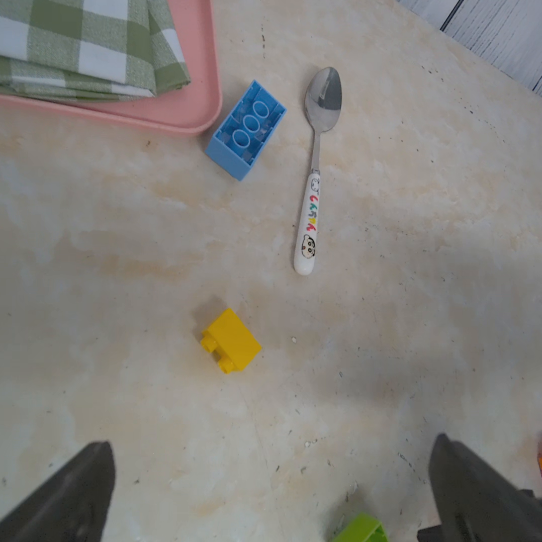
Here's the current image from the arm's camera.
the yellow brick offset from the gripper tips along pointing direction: 99 millimetres.
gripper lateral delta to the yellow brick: 21 millimetres to the left.
